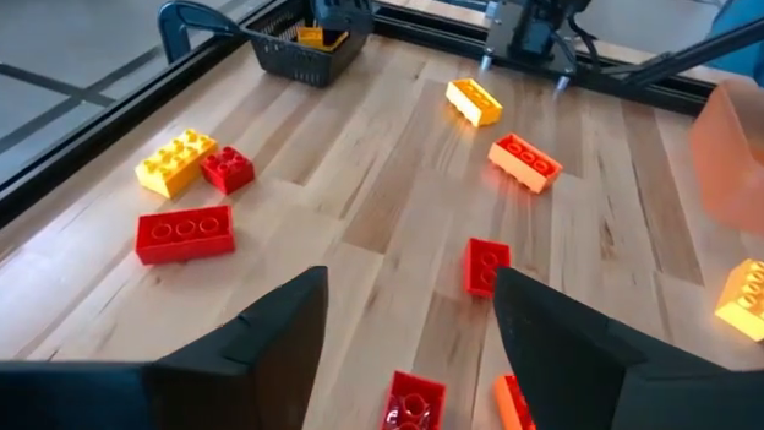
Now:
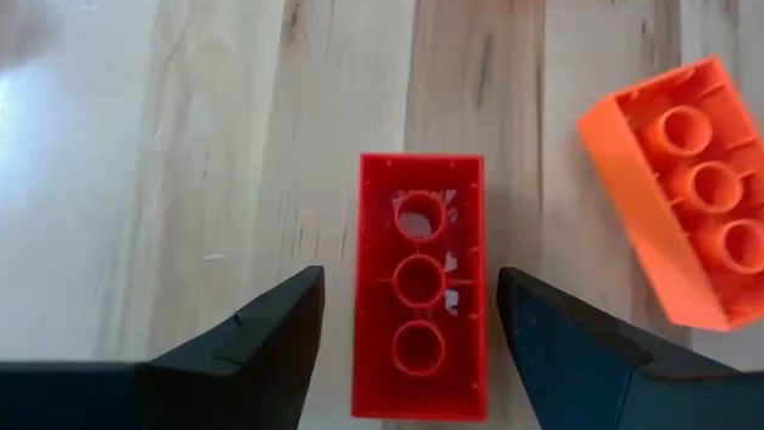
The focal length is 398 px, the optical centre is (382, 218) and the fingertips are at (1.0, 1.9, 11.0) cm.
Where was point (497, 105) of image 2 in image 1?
[458, 366]
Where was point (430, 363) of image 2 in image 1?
out of view
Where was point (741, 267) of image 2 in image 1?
out of view
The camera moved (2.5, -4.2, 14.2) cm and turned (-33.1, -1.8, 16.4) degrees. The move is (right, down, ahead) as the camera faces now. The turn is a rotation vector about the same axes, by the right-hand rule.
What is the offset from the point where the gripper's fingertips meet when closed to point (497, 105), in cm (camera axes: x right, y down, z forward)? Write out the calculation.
Same point in image 1: (458, 366)
Lens distortion: small
Without the rotation = (458, 366) rotated by (33.1, 1.8, -16.4) degrees = (474, 103)
Shift in x = 474 − 497 = -23 px
Pixels from centre = 474 − 382 = 92 px
Depth = (focal length × move right − pixels from centre × move ahead) / shift = (398 × 2.5 − 92 × 14.2) / (-23) = (995 − 1306.4) / (-23) = -311.4 / (-23) = 13.5 cm
Right of the camera = (x − centre x) × depth / focal length = (497 − 382) × 13.5 / 398 = 3.9 cm
Down from the camera = (y − centre y) × depth / focal length = (105 − 218) × 13.5 / 398 = -3.8 cm
From the fingertips = (right, down, depth) − fingertips = (3.9, -3.8, 13.5) − (1.0, 1.9, 11.0) = (2.9, -5.7, 2.5) cm
Would closing now pinch that exact spot? no
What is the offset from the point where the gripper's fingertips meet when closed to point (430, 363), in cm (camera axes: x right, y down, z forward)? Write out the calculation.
Same point in image 1: out of view, so can't triangulate
Depth by eye ≈ 9.9 cm
Right of the camera = (x − centre x) × depth / focal length = (430 − 382) × 9.9 / 398 = 1.2 cm
Down from the camera = (y − centre y) × depth / focal length = (363 − 218) × 9.9 / 398 = 3.6 cm
From the fingertips = (right, down, depth) − fingertips = (1.2, 3.6, 9.9) − (1.0, 1.9, 11.0) = (0.2, 1.7, -1.1) cm
Would closing now pinch that exact spot? maybe
